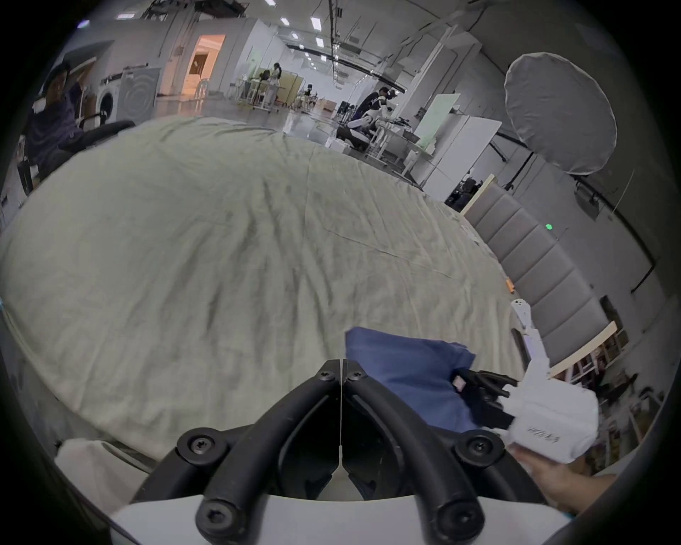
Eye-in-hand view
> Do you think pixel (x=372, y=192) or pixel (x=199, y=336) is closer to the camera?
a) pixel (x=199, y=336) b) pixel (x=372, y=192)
a
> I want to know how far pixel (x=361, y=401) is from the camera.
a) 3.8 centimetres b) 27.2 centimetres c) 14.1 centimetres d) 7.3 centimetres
d
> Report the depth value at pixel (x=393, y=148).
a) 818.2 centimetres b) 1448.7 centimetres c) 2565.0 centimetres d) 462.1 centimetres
d
